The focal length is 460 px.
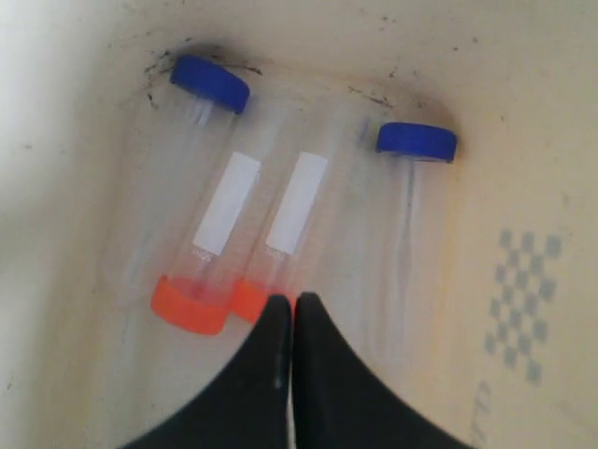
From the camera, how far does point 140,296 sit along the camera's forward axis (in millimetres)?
224

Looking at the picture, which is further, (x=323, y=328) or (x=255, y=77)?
(x=255, y=77)

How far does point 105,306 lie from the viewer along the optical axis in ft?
0.73

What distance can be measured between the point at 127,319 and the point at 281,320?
0.494 ft

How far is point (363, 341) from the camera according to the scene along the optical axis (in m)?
0.23

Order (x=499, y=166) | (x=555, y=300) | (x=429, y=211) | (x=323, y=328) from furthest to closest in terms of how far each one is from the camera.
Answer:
1. (x=429, y=211)
2. (x=499, y=166)
3. (x=555, y=300)
4. (x=323, y=328)

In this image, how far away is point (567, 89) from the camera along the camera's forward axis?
0.451 feet

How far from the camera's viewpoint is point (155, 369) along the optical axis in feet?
0.74

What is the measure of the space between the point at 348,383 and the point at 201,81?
6.37 inches

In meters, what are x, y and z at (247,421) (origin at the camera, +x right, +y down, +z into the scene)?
(-0.007, 0.030, 0.065)

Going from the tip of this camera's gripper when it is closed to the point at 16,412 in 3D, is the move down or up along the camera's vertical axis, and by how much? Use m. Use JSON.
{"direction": "down", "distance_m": 0.045}

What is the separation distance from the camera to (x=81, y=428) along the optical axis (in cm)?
22.2

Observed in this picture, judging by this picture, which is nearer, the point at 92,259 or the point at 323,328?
the point at 323,328

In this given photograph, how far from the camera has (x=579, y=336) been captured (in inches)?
5.13

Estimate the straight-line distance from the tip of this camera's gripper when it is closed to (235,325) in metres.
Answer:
0.11

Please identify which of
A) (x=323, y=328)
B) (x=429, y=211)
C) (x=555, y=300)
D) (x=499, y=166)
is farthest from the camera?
(x=429, y=211)

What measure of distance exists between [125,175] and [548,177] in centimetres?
17.8

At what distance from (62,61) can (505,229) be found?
166 millimetres

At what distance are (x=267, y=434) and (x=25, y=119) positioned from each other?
0.13 metres

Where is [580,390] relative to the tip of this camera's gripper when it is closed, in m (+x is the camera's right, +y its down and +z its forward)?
(0.078, 0.019, 0.008)

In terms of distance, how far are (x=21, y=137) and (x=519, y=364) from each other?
17.7 cm

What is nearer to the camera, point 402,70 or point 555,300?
point 555,300

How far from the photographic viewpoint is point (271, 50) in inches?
7.86

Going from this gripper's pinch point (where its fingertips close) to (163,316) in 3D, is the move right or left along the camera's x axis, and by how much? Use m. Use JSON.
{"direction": "left", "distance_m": 0.058}

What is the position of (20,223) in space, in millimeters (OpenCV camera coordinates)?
(-92, 6, 155)

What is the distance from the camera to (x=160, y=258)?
0.22 m

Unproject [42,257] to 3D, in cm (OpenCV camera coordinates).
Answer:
(-9.6, 1.9, 17.4)
